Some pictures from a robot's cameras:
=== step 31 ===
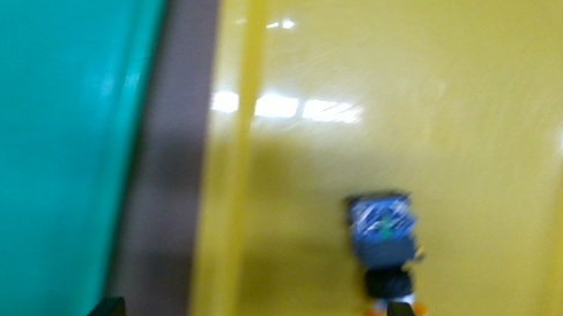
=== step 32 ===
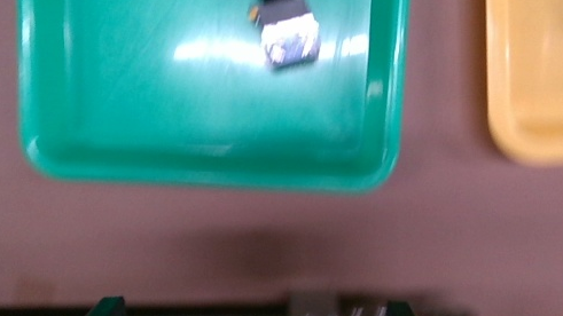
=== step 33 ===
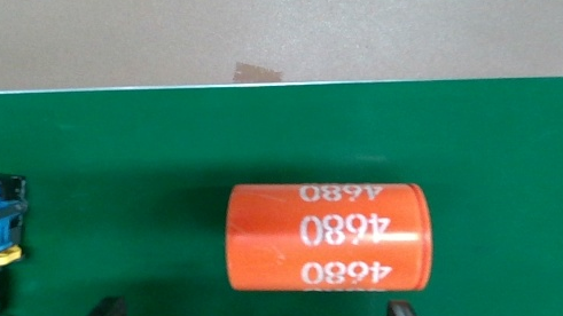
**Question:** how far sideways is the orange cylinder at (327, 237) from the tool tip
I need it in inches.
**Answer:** Right: 1.0 inches.

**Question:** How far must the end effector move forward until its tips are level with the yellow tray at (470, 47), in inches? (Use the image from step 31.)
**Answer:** 5.1 inches.

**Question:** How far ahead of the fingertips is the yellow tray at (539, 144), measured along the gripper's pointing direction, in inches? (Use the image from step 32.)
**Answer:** 5.4 inches.

